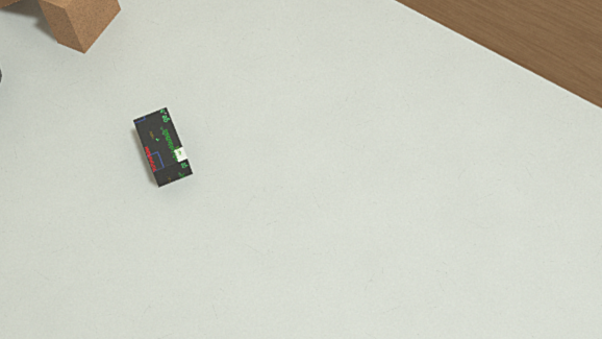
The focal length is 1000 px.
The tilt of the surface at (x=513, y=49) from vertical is 0°.
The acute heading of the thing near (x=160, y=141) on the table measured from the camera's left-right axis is 68°.
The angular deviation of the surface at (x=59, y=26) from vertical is 0°.
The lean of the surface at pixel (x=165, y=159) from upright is 89°.
